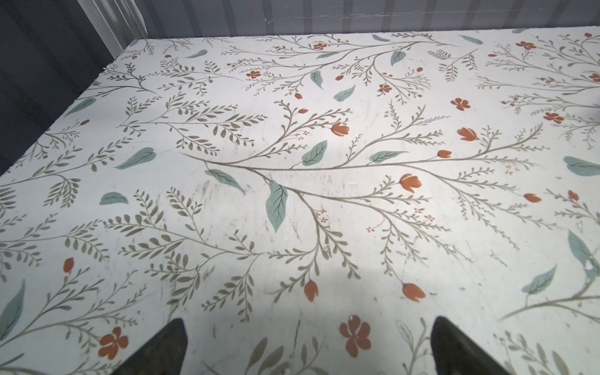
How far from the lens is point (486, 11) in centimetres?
33.1

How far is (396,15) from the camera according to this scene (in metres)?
0.35

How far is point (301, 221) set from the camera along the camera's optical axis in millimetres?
167

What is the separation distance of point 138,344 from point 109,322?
2.3cm

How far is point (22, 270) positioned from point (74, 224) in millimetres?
35

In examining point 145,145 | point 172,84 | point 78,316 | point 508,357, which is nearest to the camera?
point 508,357

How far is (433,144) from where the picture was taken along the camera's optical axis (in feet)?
0.65

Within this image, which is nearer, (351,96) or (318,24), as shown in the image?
(351,96)

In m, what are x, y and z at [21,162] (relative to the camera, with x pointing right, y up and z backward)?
(-0.240, 0.020, -0.221)

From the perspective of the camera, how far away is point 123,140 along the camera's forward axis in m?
0.23

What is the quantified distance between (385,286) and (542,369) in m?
0.08

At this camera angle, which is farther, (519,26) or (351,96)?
(519,26)

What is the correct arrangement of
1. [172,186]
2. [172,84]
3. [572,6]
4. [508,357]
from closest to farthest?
1. [508,357]
2. [172,186]
3. [172,84]
4. [572,6]

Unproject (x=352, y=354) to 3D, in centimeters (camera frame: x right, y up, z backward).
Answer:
(2.6, -7.8, -12.0)

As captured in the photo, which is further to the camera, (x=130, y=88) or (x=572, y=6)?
(x=572, y=6)

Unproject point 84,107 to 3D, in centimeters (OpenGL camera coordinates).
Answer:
(-22.3, 7.8, -26.4)

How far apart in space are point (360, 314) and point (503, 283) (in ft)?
0.27

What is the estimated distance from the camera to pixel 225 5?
14.04 inches

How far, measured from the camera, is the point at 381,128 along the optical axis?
0.701 ft

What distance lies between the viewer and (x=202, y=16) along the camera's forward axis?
1.213ft

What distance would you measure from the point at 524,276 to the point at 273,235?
5.84 inches

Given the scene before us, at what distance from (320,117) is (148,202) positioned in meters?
0.15

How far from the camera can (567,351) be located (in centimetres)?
11.3
